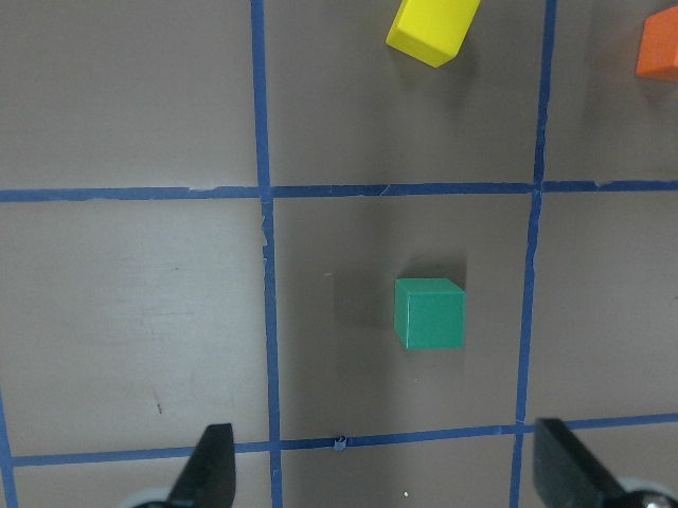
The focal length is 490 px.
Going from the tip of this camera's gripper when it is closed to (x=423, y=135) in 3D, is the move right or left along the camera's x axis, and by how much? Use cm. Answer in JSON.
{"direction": "right", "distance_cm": 5.7}

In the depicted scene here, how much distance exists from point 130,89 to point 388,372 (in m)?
0.328

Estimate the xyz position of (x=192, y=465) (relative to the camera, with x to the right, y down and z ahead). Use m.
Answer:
(-0.037, 0.052, 0.121)

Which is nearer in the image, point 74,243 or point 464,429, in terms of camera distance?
point 74,243

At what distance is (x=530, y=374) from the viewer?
47.7 cm

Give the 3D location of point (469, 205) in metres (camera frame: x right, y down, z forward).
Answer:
(0.114, -0.045, 0.437)

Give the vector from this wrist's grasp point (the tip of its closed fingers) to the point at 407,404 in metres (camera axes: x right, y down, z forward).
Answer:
(0.050, 0.085, 0.309)

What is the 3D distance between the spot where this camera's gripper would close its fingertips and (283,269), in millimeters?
282

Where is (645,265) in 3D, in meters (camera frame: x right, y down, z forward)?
(0.290, 0.009, 0.468)

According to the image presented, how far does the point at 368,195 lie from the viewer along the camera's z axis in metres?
0.426

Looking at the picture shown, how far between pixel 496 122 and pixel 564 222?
11.3 centimetres

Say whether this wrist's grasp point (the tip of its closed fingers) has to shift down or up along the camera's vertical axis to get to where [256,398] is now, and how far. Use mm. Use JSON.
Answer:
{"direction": "down", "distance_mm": 74}

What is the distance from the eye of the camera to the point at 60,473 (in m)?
0.446

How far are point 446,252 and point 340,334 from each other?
0.122 metres

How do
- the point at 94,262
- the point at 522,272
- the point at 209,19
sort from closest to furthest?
1. the point at 209,19
2. the point at 94,262
3. the point at 522,272

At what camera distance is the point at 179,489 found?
4.41 inches

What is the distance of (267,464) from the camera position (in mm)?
466

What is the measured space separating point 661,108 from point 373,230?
0.921ft

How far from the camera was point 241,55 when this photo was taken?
0.393 m

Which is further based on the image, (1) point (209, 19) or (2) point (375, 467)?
(2) point (375, 467)

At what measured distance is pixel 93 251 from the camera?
411 mm

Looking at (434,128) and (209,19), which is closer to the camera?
(209,19)

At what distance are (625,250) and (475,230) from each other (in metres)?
0.150

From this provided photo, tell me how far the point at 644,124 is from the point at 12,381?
603mm

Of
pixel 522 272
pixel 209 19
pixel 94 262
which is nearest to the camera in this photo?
pixel 209 19

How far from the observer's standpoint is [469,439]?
1.589 ft

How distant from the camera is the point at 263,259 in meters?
0.428
